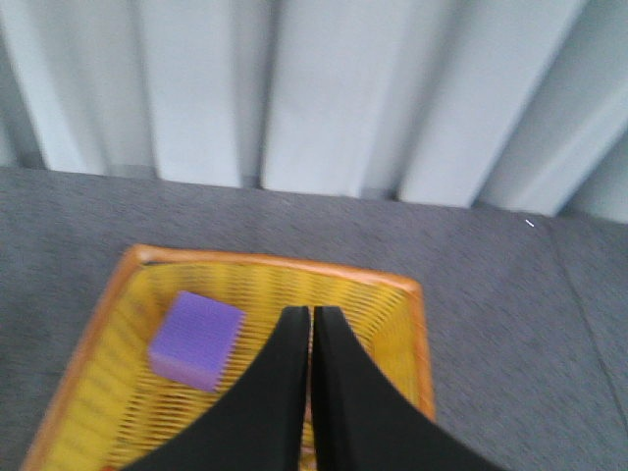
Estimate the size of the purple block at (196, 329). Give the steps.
Real size ~ 7.6 cm
Endpoints: (179, 381), (208, 298)
Size in the image = sqrt((208 - 179)**2 + (381 - 298)**2) = 88 px
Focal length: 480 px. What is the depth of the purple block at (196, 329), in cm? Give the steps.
Depth = focal length * real size / size in the image = 480 * 7.6 / 88 = 41.5 cm
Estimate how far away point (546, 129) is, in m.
0.553
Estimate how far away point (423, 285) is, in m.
0.556
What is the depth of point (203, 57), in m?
0.472
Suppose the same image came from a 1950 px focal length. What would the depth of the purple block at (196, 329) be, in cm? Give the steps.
Depth = focal length * real size / size in the image = 1950 * 7.6 / 88 = 168.4 cm
